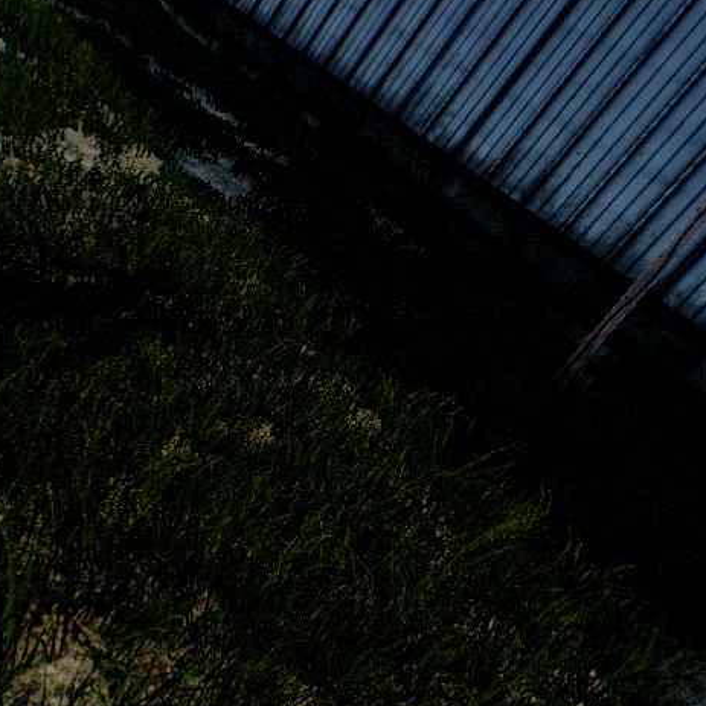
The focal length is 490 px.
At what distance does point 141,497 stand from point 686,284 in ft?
39.7

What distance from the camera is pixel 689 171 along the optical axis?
36.0 feet

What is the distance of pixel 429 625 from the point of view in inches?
114

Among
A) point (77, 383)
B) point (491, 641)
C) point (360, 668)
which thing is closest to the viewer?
point (360, 668)

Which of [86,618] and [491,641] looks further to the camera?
[491,641]

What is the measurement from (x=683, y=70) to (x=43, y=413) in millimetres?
14996

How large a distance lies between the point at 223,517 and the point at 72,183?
4911 mm

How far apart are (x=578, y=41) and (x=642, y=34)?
1.62m

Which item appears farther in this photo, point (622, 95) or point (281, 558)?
point (622, 95)

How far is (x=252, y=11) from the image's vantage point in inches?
836

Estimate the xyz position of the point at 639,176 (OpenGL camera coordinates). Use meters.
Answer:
(7.19, 4.42, -11.64)

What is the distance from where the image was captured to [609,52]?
494 inches

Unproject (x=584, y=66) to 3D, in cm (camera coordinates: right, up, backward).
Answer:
(636, 783, -1287)

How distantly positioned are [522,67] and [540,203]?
428cm

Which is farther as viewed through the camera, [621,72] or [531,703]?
[621,72]

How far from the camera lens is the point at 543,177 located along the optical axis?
12902mm

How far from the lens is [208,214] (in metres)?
7.55

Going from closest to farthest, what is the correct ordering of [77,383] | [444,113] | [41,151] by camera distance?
[77,383] → [41,151] → [444,113]

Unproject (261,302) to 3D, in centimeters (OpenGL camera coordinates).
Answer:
(-98, 55, -547)

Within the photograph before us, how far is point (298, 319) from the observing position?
5887mm

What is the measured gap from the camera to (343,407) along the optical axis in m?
4.50

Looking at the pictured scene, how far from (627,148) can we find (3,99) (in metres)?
12.8

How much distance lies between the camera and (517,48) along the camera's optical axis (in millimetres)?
14080
